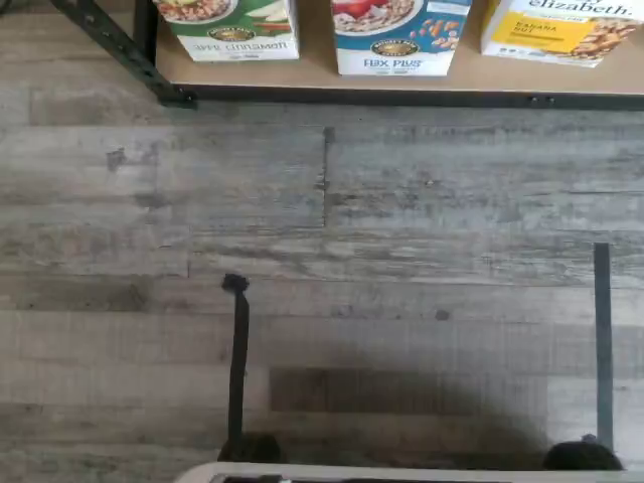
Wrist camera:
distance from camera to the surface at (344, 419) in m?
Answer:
0.783
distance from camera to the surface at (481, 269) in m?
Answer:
0.776
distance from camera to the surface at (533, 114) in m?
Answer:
0.780
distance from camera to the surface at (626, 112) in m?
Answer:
0.774
